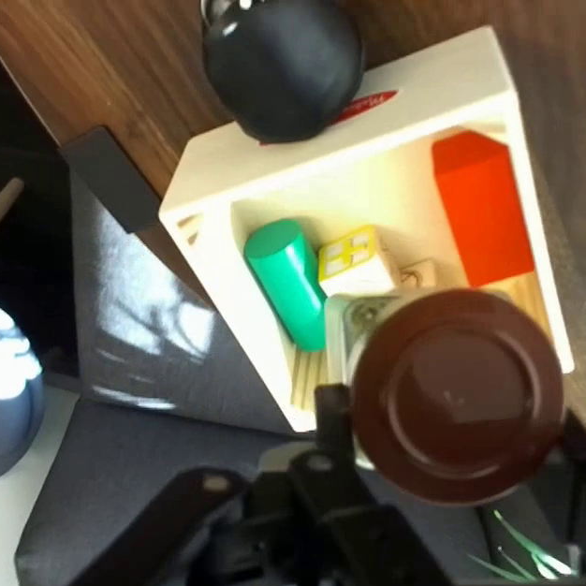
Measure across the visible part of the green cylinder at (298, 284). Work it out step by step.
True span ≈ 2.5 cm
Edge pixels: (269, 300), (317, 274)
Span in pixels = √((317 − 269)² + (300 − 274)²) = 55 px
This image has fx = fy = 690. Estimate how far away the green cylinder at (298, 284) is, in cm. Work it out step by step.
Depth = focal length × true span ÷ span in pixels = 690 × 2.5 ÷ 55 = 31.4 cm
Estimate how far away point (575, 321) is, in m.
0.361
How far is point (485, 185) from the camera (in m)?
0.262
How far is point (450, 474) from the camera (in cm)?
14.0
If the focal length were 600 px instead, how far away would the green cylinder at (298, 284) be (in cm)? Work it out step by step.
Depth = focal length × true span ÷ span in pixels = 600 × 2.5 ÷ 55 = 27.3 cm
